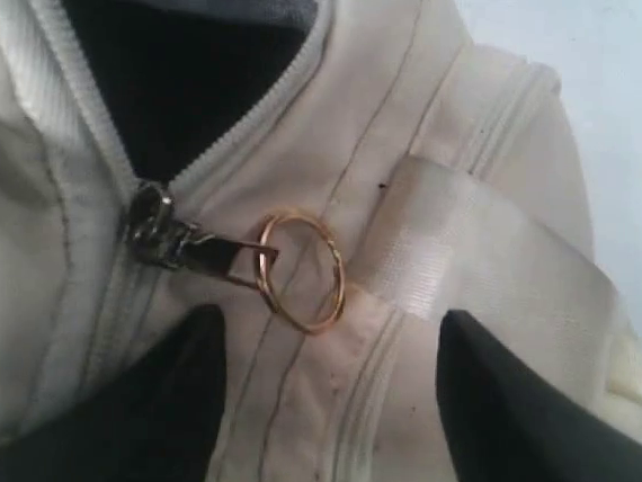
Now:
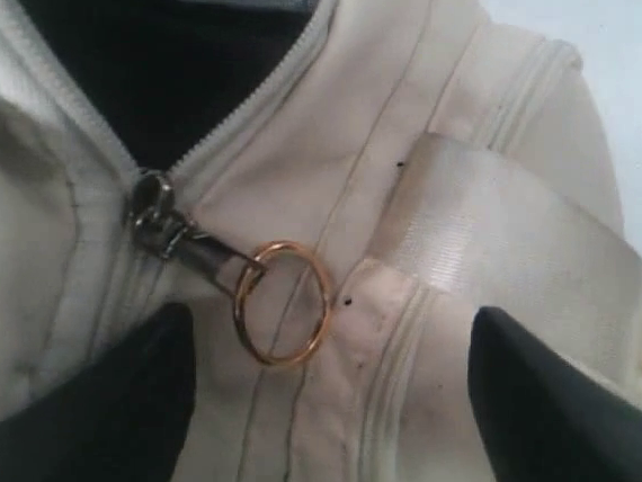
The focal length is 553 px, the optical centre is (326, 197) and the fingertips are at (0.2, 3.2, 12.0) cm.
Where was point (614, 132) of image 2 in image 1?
[581, 148]
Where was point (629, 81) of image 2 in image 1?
[597, 97]
